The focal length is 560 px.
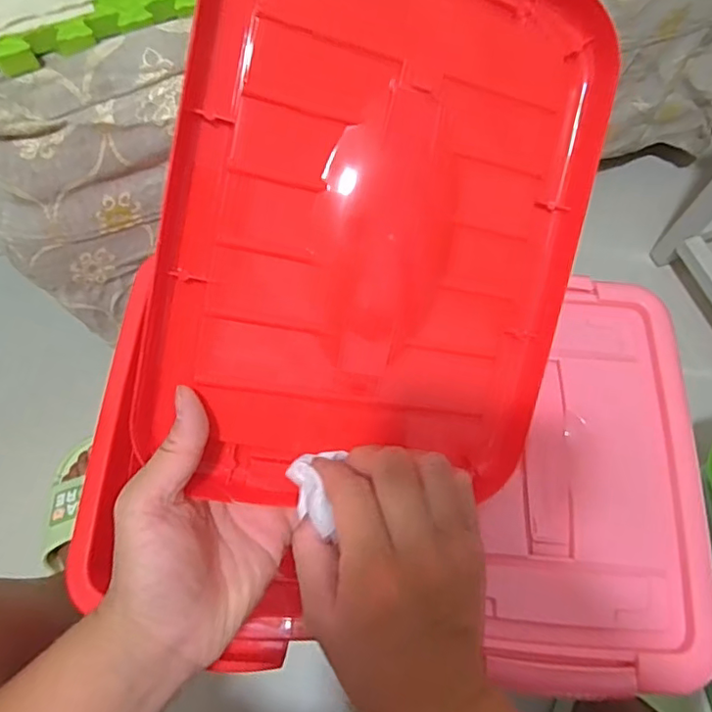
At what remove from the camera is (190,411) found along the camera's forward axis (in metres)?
0.253

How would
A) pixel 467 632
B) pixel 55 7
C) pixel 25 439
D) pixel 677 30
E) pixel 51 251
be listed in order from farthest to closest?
pixel 25 439, pixel 677 30, pixel 51 251, pixel 55 7, pixel 467 632

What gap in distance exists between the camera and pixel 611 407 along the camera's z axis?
0.379 meters

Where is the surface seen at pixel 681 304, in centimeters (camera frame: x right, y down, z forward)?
(48.5, -7.9, 83.8)

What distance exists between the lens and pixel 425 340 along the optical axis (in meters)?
0.301

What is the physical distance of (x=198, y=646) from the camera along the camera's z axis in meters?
0.255

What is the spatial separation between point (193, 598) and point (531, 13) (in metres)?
0.320

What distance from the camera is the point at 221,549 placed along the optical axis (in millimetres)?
282

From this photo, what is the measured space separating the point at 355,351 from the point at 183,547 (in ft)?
0.394

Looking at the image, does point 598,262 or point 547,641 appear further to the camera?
point 598,262

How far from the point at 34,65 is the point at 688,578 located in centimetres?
58.2

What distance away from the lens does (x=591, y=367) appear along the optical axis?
390 mm

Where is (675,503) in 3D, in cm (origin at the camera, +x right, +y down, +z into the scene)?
(19.8, 9.1, 35.6)

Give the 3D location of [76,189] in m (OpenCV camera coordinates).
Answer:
(-0.233, -0.140, 0.463)

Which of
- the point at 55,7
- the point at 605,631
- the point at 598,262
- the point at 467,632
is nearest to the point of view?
the point at 467,632

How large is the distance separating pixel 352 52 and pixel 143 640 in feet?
0.890

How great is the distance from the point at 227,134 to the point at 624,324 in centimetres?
29.9

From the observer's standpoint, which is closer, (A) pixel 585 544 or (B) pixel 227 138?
(B) pixel 227 138

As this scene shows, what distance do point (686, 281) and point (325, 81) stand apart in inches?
30.42

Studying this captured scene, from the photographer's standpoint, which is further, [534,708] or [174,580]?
[534,708]

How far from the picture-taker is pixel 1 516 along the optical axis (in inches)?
29.70

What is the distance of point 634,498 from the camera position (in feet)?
1.178

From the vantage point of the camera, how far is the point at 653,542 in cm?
34.9
